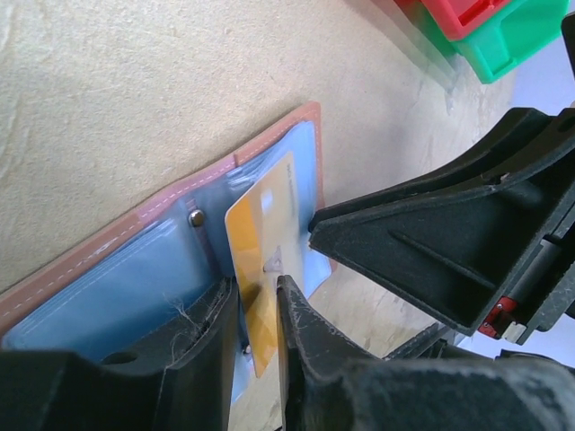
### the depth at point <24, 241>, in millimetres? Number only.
98

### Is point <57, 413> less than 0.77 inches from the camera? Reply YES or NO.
NO.

